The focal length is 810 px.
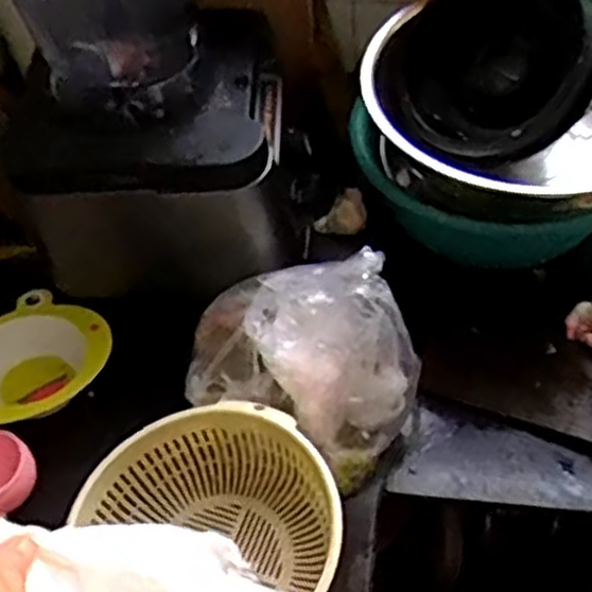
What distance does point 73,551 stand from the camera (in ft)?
1.235

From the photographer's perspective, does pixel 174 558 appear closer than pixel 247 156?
Yes

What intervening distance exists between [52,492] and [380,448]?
320mm

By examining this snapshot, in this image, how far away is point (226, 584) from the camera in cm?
40.3

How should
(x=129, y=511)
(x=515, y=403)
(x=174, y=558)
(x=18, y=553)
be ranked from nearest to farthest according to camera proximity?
(x=18, y=553)
(x=174, y=558)
(x=129, y=511)
(x=515, y=403)

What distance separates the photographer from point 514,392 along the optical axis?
748mm

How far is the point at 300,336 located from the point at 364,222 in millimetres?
228

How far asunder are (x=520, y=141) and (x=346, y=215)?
0.703ft

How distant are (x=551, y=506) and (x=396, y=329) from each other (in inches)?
7.87

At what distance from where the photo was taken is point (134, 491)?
676 mm

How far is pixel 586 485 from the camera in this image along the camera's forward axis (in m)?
0.679

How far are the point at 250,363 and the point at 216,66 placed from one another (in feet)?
0.848

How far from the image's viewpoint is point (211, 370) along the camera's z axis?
0.715 metres

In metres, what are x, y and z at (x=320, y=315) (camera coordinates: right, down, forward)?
(0.022, 0.017, 0.693)

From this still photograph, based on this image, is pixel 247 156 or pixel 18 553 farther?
pixel 247 156

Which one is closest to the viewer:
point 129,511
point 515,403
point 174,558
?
point 174,558

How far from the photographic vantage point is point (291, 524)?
0.691 metres

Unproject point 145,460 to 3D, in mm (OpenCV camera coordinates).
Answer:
(-123, 136, 683)

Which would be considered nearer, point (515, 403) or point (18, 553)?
point (18, 553)

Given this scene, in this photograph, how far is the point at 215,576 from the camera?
408 millimetres

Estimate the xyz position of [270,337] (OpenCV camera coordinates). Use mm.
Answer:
(-22, 35, 693)

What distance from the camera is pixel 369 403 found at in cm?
68.3

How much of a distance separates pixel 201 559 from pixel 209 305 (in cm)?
37.9
